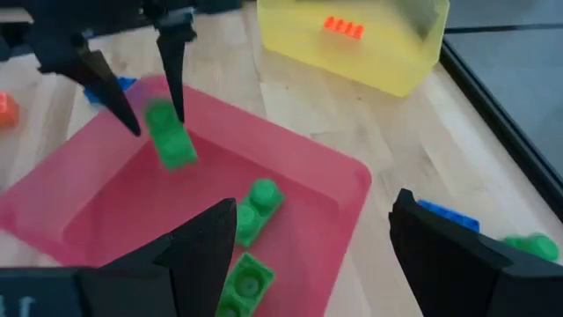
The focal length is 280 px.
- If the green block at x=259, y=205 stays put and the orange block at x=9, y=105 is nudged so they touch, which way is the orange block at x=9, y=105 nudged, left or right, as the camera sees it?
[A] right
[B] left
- A
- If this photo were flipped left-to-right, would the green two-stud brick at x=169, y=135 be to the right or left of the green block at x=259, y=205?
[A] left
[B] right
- B
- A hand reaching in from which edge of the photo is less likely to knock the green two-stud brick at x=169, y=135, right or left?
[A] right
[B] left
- A
